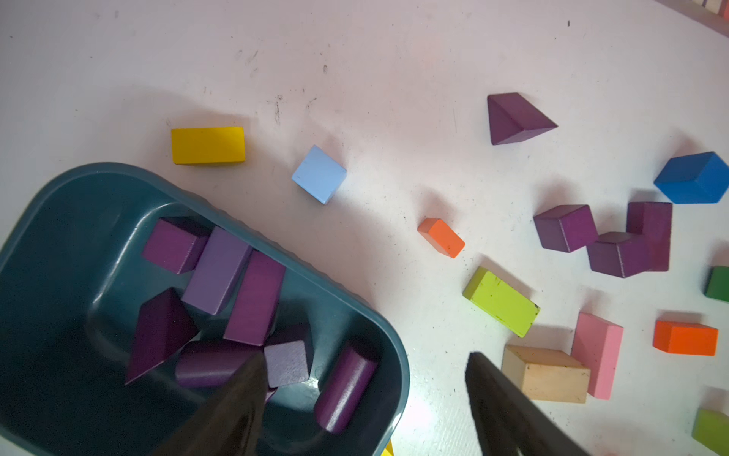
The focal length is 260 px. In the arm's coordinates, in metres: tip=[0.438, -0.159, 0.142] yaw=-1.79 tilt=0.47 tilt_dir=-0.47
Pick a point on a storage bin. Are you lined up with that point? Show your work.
Storage bin: at (67, 221)
Where the gripper would land: (353, 310)
Error right in the picture ≈ -0.170 m
Error up in the picture ≈ 0.052 m
Picture right, in the arm's axes = (cos(yaw), sin(yaw)) = (cos(-1.79), sin(-1.79)) = (-0.217, -0.976)
Picture up, in the arm's axes = (-sin(yaw), cos(yaw)) = (0.976, -0.217)
Move = error right · picture right + error up · picture up = -0.170 · (-0.217, -0.976) + 0.052 · (0.976, -0.217) = (0.088, 0.155) m
Target = tip + move = (0.438, -0.159) + (0.088, 0.155) = (0.526, -0.004) m
Length of the move = √(0.088² + 0.155²) = 0.178 m
Lined up (within 0.02 m)? 0.178 ≥ 0.02, so no
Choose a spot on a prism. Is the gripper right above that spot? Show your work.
Prism: at (512, 118)
Where the gripper would land: (353, 310)
Error right in the picture ≈ 0.130 m
Error up in the picture ≈ 0.126 m
Picture right, in the arm's axes = (cos(yaw), sin(yaw)) = (cos(-1.79), sin(-1.79)) = (-0.217, -0.976)
Picture up, in the arm's axes = (-sin(yaw), cos(yaw)) = (0.976, -0.217)
Move = error right · picture right + error up · picture up = 0.130 · (-0.217, -0.976) + 0.126 · (0.976, -0.217) = (0.095, -0.154) m
Target = tip + move = (0.438, -0.159) + (0.095, -0.154) = (0.533, -0.313) m
Length of the move = √(0.095² + (-0.154)²) = 0.181 m
Lined up (within 0.02 m)? 0.181 ≥ 0.02, so no
